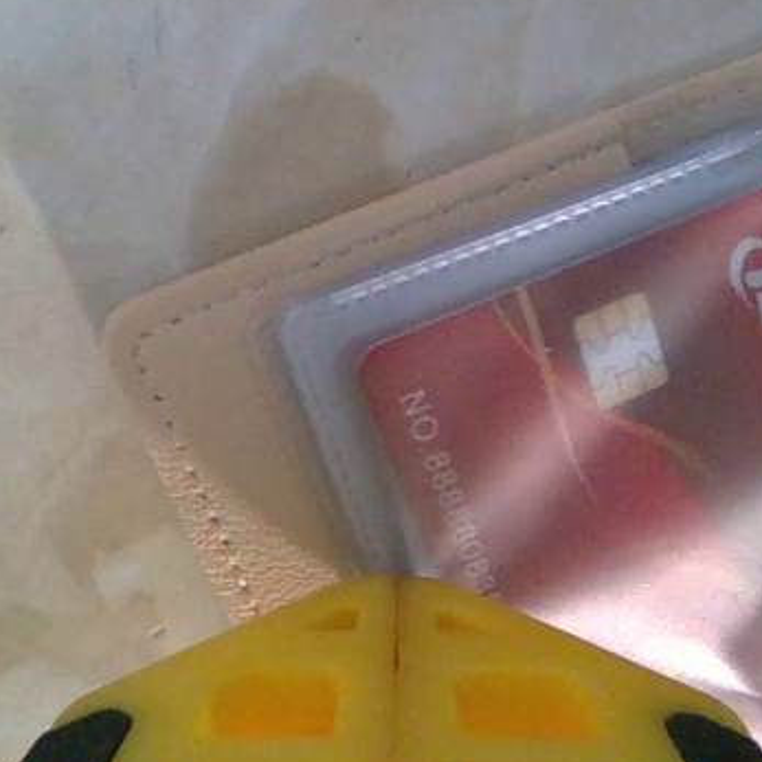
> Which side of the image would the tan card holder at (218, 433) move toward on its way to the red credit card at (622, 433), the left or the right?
Right
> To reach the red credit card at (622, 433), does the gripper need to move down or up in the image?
Up
